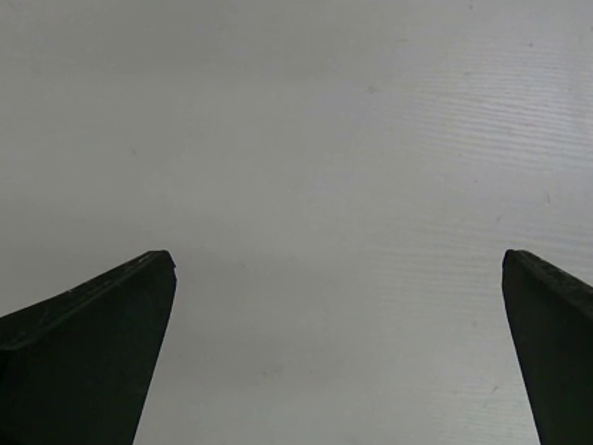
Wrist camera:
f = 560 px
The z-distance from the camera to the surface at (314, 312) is thirty-six centimetres.
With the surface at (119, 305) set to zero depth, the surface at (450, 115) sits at twenty-one centimetres.
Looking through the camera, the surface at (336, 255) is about thirty-five centimetres away.
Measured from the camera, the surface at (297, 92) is thirty-five centimetres away.
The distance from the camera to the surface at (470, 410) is thirty-five centimetres.
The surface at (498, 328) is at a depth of thirty-five centimetres.
